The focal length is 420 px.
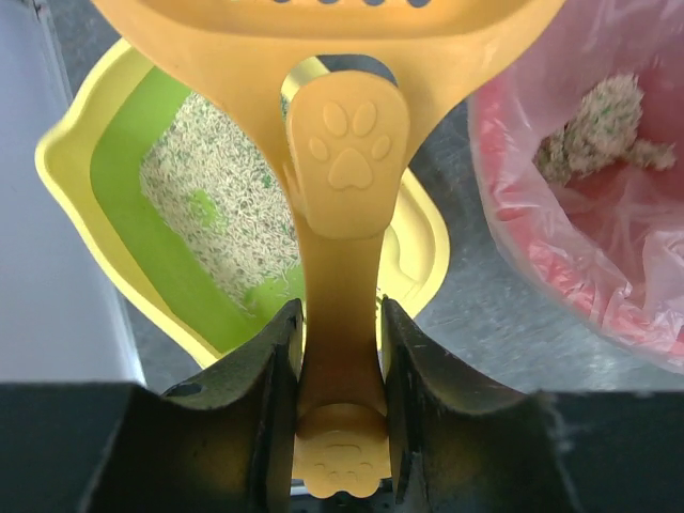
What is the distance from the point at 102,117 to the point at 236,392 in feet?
1.443

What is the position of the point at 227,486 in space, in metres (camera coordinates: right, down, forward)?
(-0.018, 0.033, 0.060)

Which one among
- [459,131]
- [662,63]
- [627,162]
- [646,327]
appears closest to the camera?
[646,327]

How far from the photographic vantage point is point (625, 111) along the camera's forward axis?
0.363m

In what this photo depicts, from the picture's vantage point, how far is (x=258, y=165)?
18.66 inches

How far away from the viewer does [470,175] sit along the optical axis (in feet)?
1.391

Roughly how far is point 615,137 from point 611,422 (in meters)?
0.416

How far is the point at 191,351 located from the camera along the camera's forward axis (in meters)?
0.395

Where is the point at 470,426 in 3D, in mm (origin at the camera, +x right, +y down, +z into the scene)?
(15, 21, 51)

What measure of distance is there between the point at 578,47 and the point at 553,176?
13.1cm

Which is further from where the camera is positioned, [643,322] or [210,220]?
[210,220]

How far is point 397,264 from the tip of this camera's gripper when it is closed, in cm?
21.5

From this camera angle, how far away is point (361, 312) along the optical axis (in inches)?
4.41

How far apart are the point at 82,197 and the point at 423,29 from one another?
422 millimetres

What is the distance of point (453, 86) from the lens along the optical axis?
0.291 ft

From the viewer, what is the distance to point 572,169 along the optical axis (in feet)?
1.268

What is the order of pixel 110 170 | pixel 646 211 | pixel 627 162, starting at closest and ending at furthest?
pixel 646 211
pixel 627 162
pixel 110 170

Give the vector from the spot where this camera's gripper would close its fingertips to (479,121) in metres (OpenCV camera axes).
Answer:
(0.069, -0.089, 0.065)

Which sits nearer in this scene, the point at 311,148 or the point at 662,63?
the point at 311,148

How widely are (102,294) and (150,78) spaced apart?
30.7 cm

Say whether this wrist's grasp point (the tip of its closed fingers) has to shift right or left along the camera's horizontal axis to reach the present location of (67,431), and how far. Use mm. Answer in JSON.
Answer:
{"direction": "left", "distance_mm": 19}

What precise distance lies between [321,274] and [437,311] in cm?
35.5

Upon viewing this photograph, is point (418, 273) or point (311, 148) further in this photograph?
point (418, 273)

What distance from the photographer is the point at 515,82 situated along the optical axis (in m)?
0.217

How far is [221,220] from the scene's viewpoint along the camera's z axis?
493 mm

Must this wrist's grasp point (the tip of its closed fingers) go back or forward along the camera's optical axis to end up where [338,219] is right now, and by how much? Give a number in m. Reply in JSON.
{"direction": "back", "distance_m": 0.053}

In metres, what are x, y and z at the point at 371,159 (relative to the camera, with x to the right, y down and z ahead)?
(0.005, -0.021, 0.089)
